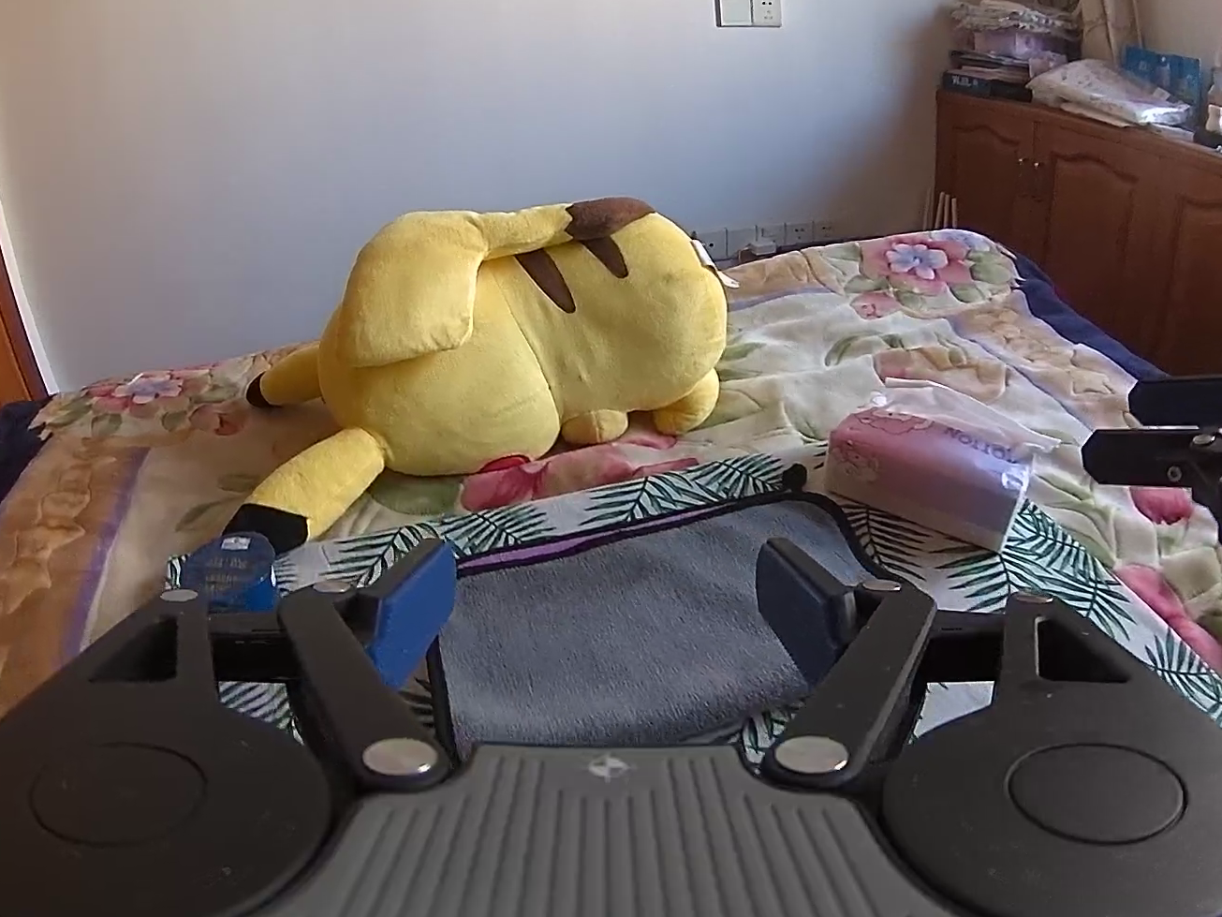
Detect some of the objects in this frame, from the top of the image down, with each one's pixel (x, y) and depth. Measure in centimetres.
- white plastic bag: [1089, 87], 119.9 cm
- brown wooden door: [982, 145], 155.4 cm
- brown wooden door: [1102, 191], 119.7 cm
- white wall socket: [797, 233], 176.7 cm
- yellow plush toy: [455, 342], 55.7 cm
- pink tissue pack: [958, 479], 44.9 cm
- blue container: [234, 572], 38.1 cm
- gray towel: [659, 635], 39.9 cm

